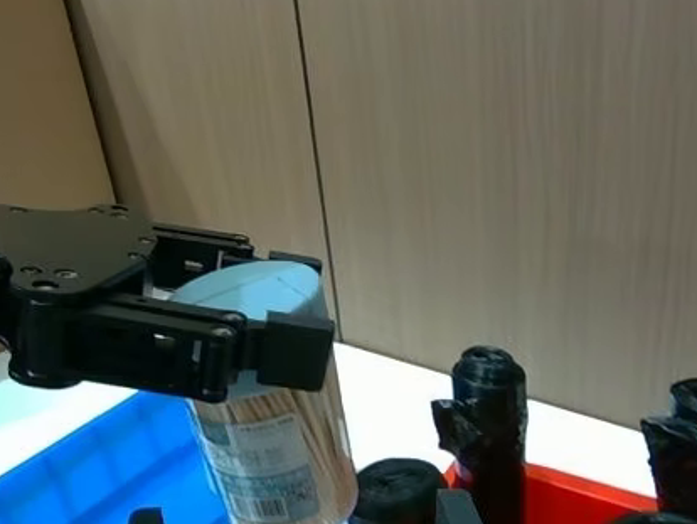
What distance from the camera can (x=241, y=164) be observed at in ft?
2.42

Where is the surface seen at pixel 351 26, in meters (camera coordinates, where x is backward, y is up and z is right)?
(-0.591, 0.203, 0.001)

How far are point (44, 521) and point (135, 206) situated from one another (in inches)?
19.98

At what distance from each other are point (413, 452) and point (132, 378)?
433mm

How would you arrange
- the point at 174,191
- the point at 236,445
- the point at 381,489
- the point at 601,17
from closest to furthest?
the point at 236,445
the point at 381,489
the point at 601,17
the point at 174,191

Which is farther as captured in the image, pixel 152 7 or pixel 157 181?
pixel 157 181

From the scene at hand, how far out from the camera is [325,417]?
0.20 metres

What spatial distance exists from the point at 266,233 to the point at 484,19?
0.34m

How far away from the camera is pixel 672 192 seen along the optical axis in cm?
47.7

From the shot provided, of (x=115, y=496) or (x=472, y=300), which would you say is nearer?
(x=115, y=496)

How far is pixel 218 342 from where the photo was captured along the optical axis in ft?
0.50

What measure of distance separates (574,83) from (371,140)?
0.19 meters

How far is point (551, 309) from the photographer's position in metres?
0.57

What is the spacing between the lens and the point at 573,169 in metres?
0.51

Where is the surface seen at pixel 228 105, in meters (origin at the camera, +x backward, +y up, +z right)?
(-0.717, 0.167, -0.130)

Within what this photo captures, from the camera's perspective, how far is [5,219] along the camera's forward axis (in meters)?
0.19

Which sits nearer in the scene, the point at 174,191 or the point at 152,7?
the point at 152,7

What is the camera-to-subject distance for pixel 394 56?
574mm

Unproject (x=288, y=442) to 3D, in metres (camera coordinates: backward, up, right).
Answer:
(-0.188, -0.052, -0.017)

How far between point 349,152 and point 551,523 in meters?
0.37

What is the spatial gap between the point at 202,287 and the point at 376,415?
0.43 meters

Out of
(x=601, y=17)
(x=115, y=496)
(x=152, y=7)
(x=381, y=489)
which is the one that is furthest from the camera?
(x=152, y=7)

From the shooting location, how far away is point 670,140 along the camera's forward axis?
0.47 metres
